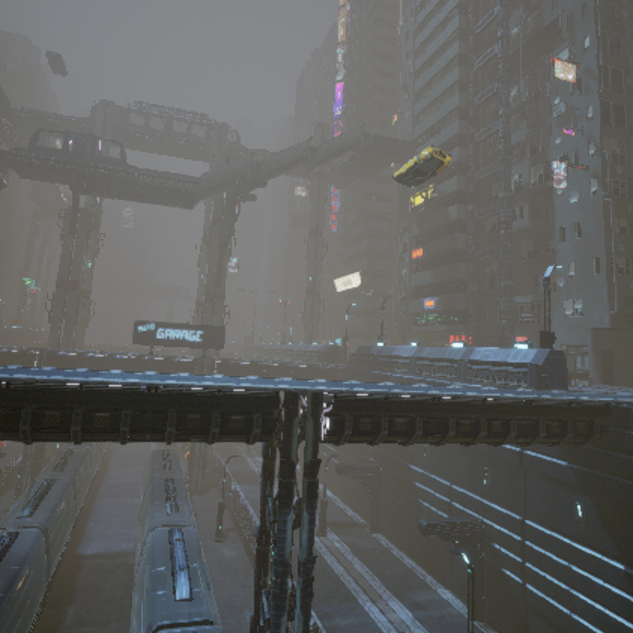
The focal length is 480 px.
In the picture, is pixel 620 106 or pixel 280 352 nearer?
pixel 620 106

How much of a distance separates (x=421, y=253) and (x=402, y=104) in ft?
78.3

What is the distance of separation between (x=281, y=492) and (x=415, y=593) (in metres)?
17.9

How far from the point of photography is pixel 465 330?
47.0m

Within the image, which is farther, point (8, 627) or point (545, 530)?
point (545, 530)

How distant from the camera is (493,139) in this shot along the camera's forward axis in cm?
4756

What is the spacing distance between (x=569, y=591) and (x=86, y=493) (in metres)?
31.9

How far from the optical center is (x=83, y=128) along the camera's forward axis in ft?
205

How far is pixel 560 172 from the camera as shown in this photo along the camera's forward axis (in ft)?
129

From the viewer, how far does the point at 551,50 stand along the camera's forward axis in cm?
4260

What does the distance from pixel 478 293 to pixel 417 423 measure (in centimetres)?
3100

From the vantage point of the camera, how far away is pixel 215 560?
31.9m

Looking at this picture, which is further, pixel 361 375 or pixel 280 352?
pixel 280 352

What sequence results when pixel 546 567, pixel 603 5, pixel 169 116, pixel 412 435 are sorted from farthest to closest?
1. pixel 169 116
2. pixel 603 5
3. pixel 546 567
4. pixel 412 435

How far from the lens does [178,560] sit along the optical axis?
749 inches

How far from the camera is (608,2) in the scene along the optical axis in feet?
122

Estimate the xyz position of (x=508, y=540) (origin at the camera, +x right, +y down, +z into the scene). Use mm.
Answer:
(9522, 10932, 25614)

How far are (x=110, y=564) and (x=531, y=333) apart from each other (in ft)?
118

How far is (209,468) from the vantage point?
175 feet

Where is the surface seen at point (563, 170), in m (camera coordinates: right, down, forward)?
(20.15, -12.12, 39.07)

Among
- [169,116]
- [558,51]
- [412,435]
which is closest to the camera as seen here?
[412,435]

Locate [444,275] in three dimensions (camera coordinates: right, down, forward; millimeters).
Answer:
(12915, -4390, 49132)

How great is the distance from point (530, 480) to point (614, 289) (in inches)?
719
